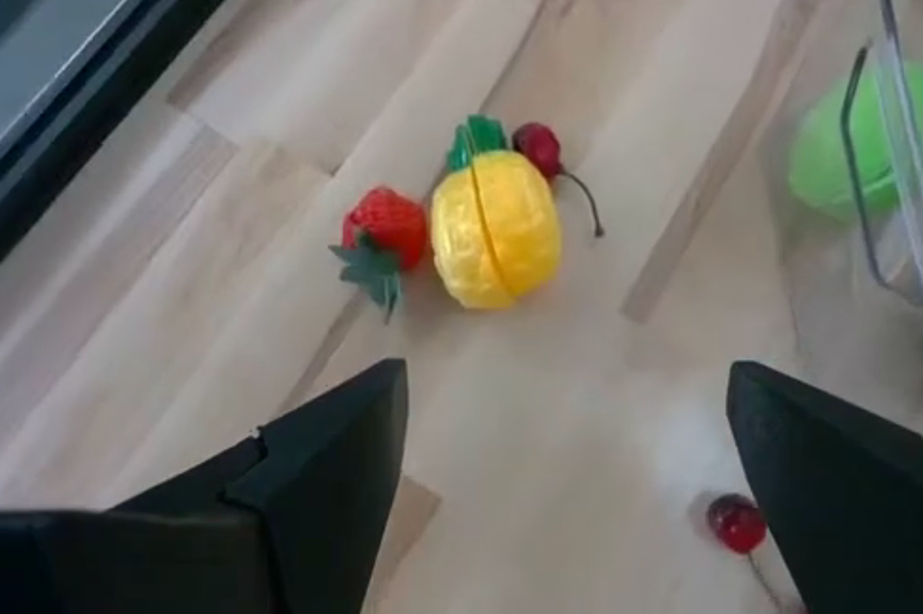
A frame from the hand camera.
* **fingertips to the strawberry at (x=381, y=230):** 14 centimeters.
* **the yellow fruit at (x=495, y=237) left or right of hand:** Left.
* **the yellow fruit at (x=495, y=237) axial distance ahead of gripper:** 10 centimeters.
